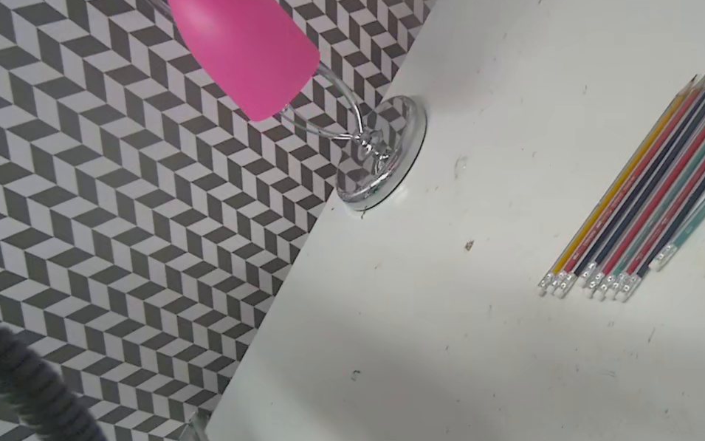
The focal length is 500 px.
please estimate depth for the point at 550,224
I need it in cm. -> 37cm.
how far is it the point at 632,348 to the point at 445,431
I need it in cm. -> 15cm.
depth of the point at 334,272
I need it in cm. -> 59cm.
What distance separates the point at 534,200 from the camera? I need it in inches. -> 16in.
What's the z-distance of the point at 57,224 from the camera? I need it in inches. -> 25in.
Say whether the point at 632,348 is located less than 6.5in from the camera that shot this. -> No.
